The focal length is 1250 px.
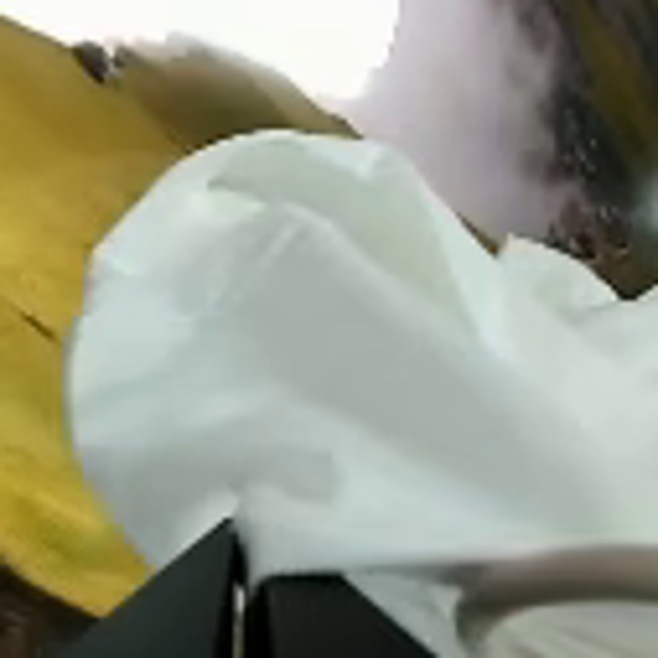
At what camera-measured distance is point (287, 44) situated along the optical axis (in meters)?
0.39

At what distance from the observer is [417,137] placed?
419mm

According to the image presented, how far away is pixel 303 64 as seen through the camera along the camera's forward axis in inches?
15.43

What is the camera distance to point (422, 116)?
0.42 metres
